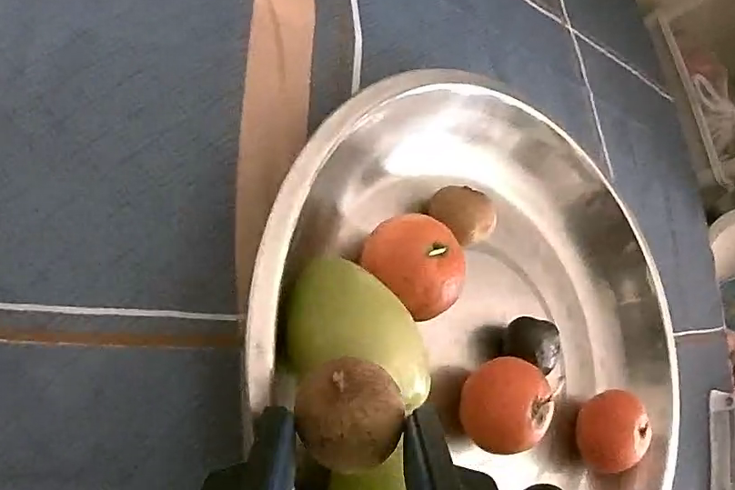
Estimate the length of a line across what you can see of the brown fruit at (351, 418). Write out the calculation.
Physical span ≈ 2.6 cm
Edge pixels: (336, 359), (364, 470)
Apparent span = √((364 − 336)² + (470 − 359)²) = 114 px
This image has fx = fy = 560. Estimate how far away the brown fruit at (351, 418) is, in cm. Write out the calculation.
Distance from the camera = focal length × physical span / apparent span = 560 × 2.6 / 114 = 12.8 cm
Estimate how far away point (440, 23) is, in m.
0.255
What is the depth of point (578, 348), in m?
0.260
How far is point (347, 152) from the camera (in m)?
0.173
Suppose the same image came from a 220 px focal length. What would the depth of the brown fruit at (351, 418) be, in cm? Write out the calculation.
Distance from the camera = focal length × physical span / apparent span = 220 × 2.6 / 114 = 5.0 cm
